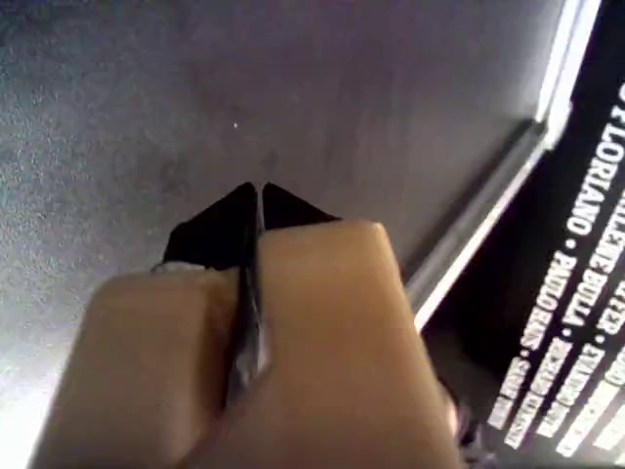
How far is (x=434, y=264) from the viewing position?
1.578 feet

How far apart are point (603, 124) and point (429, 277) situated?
0.292 metres

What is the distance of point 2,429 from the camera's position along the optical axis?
0.235 meters

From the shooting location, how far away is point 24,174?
0.607 feet

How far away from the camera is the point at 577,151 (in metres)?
0.606

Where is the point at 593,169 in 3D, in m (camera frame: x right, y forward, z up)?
(0.335, 0.610, 0.104)

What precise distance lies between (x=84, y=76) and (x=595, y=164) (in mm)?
596

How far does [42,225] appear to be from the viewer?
0.653 feet

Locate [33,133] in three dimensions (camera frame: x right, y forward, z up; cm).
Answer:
(-10.3, 18.0, 4.4)

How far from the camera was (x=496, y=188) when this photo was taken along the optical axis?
490mm

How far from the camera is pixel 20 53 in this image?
16.4 centimetres

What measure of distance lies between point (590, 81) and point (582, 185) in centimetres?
13.5

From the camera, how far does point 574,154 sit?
611 mm

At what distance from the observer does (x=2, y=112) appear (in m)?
0.170

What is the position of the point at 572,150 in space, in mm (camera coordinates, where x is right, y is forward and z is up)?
(309, 610, 127)
